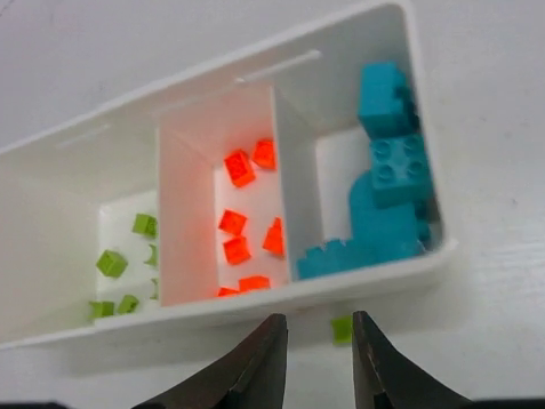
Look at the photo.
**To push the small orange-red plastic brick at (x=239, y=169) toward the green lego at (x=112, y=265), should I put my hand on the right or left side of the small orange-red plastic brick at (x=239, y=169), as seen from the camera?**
right

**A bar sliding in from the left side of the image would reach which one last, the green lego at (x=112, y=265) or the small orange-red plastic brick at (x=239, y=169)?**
the small orange-red plastic brick

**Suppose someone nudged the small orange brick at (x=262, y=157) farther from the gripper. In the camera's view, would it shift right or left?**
left

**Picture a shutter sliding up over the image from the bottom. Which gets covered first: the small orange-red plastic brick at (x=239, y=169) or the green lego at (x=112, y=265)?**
the green lego

